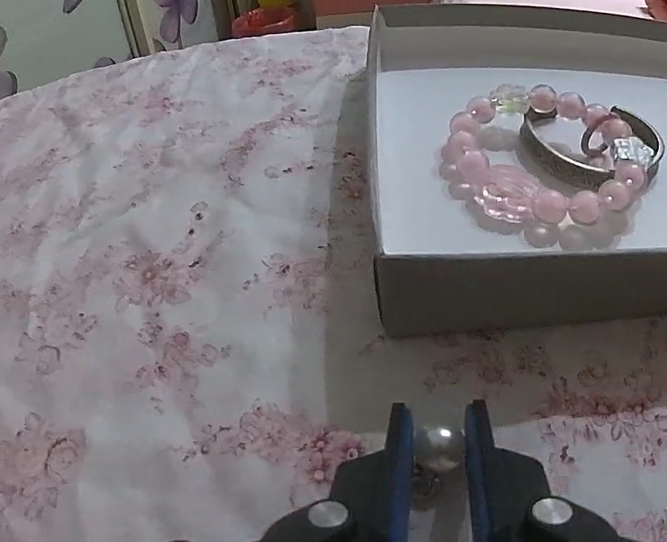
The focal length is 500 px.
The direct distance between the grey tray at (x=603, y=287) and pixel (x=471, y=364) works out to 4 centimeters.
Looking through the camera, the pearl earring at (x=444, y=448) is about 11 centimeters away.
Seen from the camera, of the metal cuff at (x=566, y=165) and the grey tray at (x=603, y=287) the further one is the metal cuff.
Looking at pixel (x=333, y=254) and pixel (x=55, y=518), the camera sits closer to pixel (x=55, y=518).
Going straight from the pearl earring at (x=444, y=448) to the metal cuff at (x=566, y=165) covers 13 centimeters.
From the lens, pixel (x=158, y=118) is about 27 centimeters away.
The distance between the lens and pixel (x=157, y=414) is 14 centimeters.
The z-distance from the camera to pixel (x=495, y=340) is 14 centimeters.
